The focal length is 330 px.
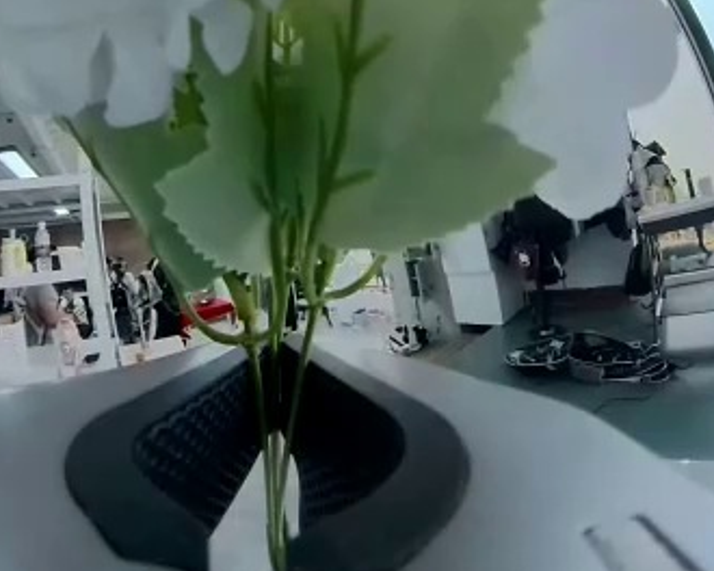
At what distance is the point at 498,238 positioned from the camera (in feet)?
9.34

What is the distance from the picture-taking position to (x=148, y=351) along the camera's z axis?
2254 millimetres

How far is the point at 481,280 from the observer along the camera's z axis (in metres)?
2.92

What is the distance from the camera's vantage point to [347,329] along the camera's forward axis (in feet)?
14.92

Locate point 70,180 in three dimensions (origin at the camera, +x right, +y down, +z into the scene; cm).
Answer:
(-123.6, -37.7, 103.5)

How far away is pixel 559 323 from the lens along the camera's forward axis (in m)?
2.46

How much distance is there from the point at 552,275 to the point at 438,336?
141.3 cm

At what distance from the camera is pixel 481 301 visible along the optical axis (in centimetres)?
298.3

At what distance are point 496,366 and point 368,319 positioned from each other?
101.91 inches

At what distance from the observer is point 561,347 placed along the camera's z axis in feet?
6.43

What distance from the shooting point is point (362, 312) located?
15.703ft

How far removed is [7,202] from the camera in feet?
3.74

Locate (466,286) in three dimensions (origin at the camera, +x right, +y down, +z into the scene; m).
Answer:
(0.984, 0.034, 3.057)

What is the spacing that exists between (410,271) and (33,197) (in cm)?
326.4

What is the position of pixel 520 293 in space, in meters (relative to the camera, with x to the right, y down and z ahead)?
(1.455, 0.120, 2.971)
